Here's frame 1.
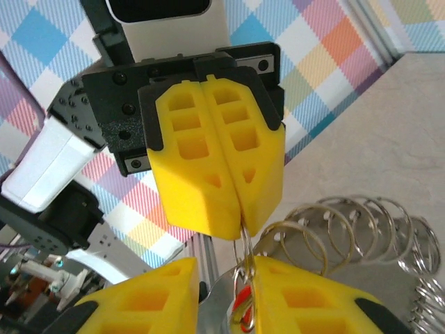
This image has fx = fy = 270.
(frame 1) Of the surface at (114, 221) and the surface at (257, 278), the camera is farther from the surface at (114, 221).
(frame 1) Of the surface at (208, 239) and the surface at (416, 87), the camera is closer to the surface at (416, 87).
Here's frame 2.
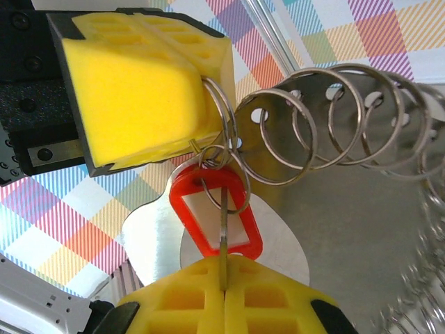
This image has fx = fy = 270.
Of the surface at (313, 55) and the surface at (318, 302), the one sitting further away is the surface at (313, 55).
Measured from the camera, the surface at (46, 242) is 68 cm away.
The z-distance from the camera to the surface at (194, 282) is 7 cm.
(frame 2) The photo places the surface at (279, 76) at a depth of 85 cm.
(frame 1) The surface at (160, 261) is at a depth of 90 cm.
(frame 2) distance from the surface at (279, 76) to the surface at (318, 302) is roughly 86 cm
